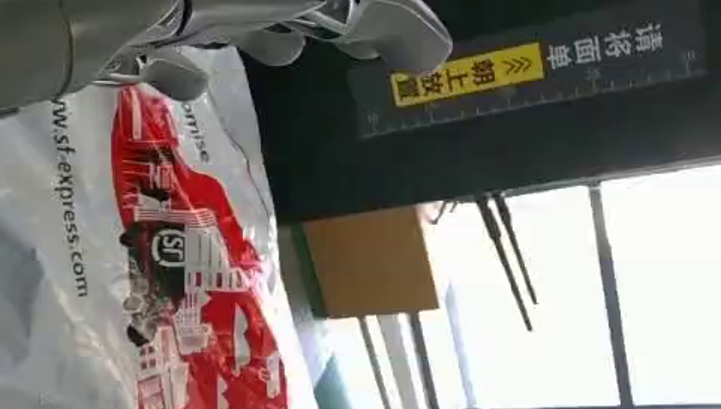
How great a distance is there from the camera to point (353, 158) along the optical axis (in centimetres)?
46.4

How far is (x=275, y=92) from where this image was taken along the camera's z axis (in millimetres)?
467

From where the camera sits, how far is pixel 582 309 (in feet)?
10.526

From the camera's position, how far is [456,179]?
44.8 cm

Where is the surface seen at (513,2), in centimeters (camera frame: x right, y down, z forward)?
(9.2, -12.5, 41.0)

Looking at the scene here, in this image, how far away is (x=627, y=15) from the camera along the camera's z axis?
0.397 metres

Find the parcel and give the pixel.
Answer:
[125,346]

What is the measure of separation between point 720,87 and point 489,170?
13.8 cm

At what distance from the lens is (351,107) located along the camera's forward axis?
454 millimetres

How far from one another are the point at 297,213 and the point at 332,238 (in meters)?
0.158

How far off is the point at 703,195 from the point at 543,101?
109.98 inches

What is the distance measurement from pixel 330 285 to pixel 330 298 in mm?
15

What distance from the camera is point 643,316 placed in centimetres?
309.8

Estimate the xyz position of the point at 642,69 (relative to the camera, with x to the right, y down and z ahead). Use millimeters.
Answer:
(165, -80, 402)

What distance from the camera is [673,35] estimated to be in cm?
39.4
